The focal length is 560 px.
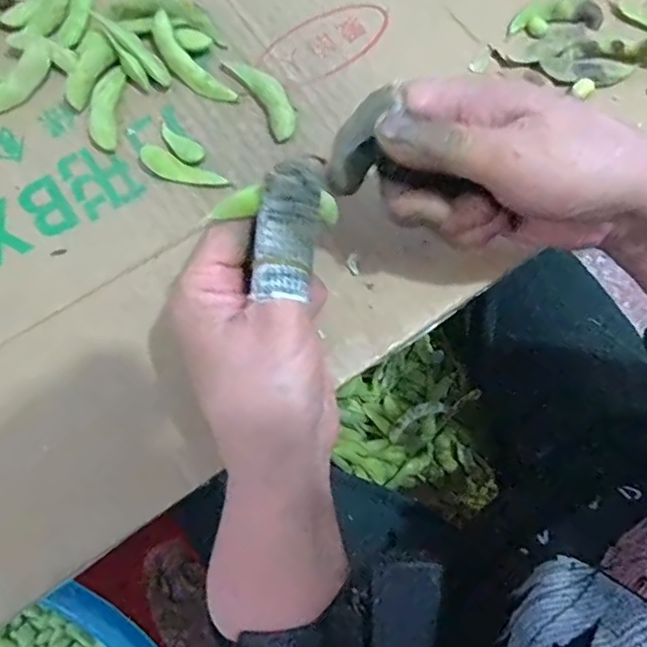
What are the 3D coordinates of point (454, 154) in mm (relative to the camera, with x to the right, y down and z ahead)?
(52, -67, 220)

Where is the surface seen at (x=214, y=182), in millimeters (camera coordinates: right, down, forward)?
(-62, -80, 315)

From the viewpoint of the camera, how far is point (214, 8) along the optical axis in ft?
1.145

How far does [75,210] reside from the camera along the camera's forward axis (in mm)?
309

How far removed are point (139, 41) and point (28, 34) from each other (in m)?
0.063

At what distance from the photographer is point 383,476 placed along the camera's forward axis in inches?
21.20

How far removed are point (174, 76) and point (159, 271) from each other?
0.403 feet

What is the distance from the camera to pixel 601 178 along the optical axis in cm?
21.8

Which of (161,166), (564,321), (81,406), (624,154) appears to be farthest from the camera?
(564,321)

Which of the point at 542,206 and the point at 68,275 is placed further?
the point at 68,275

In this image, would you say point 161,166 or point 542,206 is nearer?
point 542,206

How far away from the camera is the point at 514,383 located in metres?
0.519

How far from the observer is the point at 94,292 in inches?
11.67

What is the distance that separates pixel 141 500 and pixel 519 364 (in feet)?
1.209

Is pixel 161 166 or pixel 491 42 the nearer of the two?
pixel 161 166

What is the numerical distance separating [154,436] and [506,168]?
20.4cm

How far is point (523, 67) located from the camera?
34.3 centimetres

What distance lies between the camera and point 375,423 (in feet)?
1.763

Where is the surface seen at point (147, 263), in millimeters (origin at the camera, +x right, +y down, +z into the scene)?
(-96, -33, 305)

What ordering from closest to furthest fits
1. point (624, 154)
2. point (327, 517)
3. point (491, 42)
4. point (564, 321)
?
point (624, 154)
point (327, 517)
point (491, 42)
point (564, 321)

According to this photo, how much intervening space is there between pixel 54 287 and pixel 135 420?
0.277 feet

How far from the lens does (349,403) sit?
0.535 metres

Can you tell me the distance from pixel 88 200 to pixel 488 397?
1.283 ft
